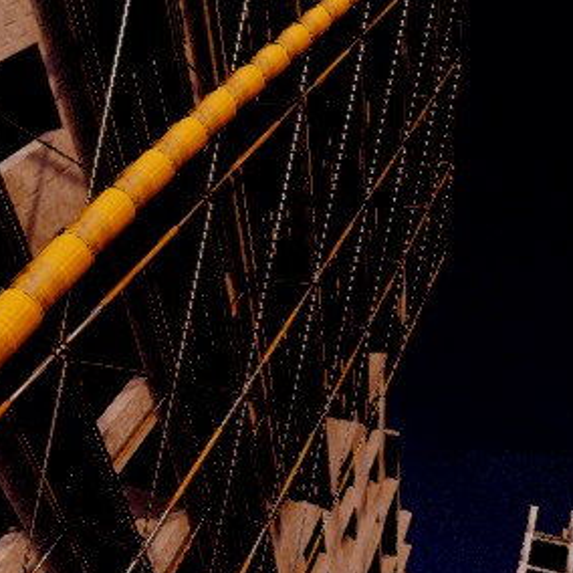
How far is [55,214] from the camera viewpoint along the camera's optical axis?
9623mm

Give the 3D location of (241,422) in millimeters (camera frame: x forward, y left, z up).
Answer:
(12405, 879, -2667)

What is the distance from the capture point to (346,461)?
29912mm

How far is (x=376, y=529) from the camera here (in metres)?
36.2

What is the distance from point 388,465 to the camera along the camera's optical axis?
133 feet

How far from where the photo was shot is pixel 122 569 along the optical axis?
995cm

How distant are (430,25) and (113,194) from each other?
1949 centimetres

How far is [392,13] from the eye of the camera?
20.3 metres

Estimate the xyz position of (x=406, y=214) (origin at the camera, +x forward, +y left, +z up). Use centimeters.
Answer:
(2760, -434, 244)

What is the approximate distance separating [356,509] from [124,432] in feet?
70.7

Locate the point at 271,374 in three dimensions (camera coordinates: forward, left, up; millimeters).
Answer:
(17623, 447, -2432)

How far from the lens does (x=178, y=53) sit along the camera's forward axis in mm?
9400

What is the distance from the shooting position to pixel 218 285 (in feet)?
36.4

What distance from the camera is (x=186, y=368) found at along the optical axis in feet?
41.5
